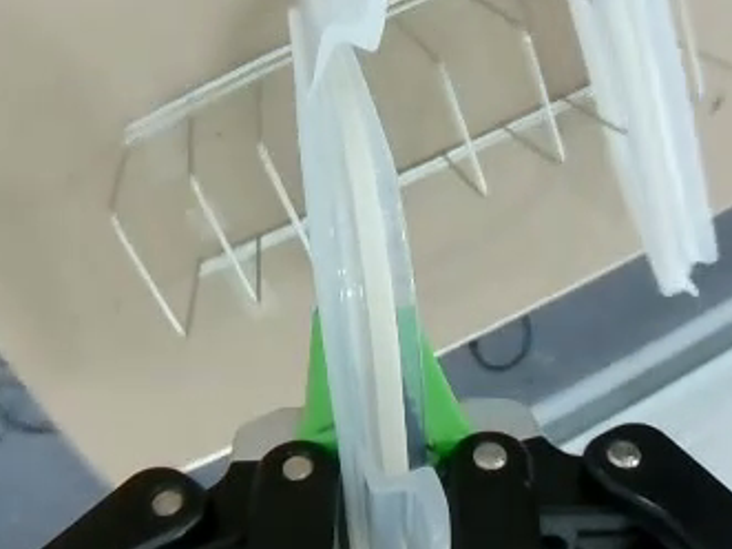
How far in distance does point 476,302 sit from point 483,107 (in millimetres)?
124

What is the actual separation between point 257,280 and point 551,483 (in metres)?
0.37

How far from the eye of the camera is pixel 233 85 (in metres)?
0.41

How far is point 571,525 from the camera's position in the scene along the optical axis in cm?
10.6

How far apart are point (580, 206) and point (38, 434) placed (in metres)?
1.59

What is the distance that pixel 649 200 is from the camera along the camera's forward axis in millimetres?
327

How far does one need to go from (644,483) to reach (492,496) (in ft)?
0.07

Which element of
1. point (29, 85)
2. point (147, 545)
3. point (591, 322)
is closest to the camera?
point (147, 545)

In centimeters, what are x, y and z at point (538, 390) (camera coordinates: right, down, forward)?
(39.1, 27.0, 179.8)

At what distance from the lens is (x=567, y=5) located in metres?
0.41

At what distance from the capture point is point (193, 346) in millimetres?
483

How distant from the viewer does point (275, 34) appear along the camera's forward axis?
1.329 ft

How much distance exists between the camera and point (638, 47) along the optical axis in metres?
0.29

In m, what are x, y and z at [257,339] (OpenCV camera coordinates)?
(-0.066, 0.040, 0.487)

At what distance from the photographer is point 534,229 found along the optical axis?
18.69 inches

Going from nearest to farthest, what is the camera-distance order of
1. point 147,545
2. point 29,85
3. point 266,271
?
point 147,545, point 29,85, point 266,271

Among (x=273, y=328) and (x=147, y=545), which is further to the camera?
(x=273, y=328)

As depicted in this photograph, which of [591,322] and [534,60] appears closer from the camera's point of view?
[534,60]

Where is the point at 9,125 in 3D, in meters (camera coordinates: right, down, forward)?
(-0.198, -0.078, 0.408)

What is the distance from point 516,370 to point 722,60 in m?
1.38

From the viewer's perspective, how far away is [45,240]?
442 millimetres

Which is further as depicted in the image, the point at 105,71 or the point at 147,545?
the point at 105,71

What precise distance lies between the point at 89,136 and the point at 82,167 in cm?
1.9
